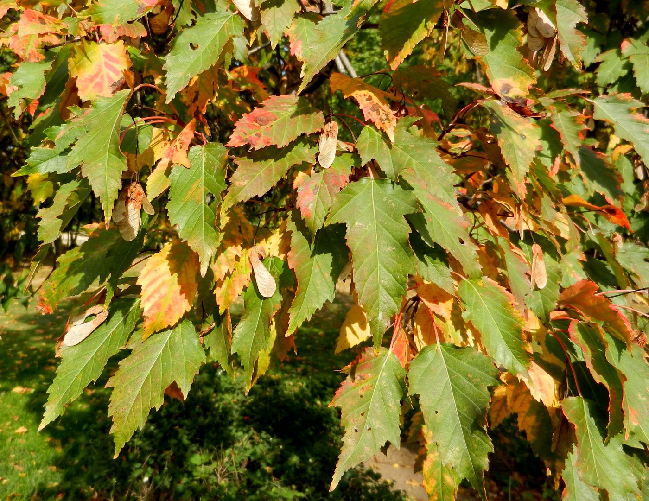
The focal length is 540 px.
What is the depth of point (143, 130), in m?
0.27
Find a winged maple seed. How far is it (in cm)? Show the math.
Location: (130, 209)
Endpoints: (124, 239), (136, 181)
Size in pixels = √((136 − 124)² + (239 − 181)²) = 59 px
Actual size ≈ 2.8 cm
Distance = focal length × actual size ÷ size in pixels = 540 × 2.8 ÷ 59 = 25.6 cm
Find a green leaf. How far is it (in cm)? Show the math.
Location: (377, 244)
Endpoints: (371, 179), (377, 345)
Size in pixels = √((377 − 371)² + (345 − 179)²) = 166 px
Actual size ≈ 7.2 cm
Distance = focal length × actual size ÷ size in pixels = 540 × 7.2 ÷ 166 = 23.4 cm
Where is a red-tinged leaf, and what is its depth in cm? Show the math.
Location: (456, 405)
Endpoints: (442, 344), (480, 491)
Size in pixels = √((480 − 442)² + (491 − 344)²) = 152 px
Actual size ≈ 6.9 cm
Distance = focal length × actual size ÷ size in pixels = 540 × 6.9 ÷ 152 = 24.5 cm
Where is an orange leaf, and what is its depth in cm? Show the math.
Location: (168, 285)
Endpoints: (146, 337), (182, 243)
Size in pixels = √((182 − 146)² + (337 − 243)²) = 101 px
Actual size ≈ 4.8 cm
Distance = focal length × actual size ÷ size in pixels = 540 × 4.8 ÷ 101 = 25.7 cm
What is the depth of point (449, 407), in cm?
24.2
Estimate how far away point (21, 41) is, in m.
0.27
